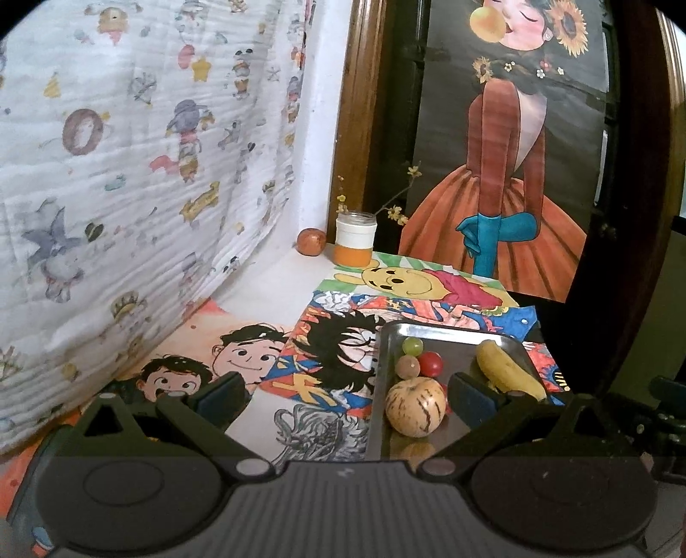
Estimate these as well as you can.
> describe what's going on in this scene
a dark gripper is facing a surface covered in colorful cartoon prints, with a metal tray of fruit-like items on it. a white sheet with little cartoon drawings hangs on the left, and a big picture of a woman in an orange skirt hangs at the back. an orange and white jar and a reddish-brown round thing sit further back.
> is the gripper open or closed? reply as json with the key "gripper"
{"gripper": "open"}
> The patterned cloth at x=128, y=171 to the striped pale melon at x=414, y=407, how far? Answer in a sentence.
They're about 12.1 inches apart.
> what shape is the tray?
it's rectangular with rounded corners.
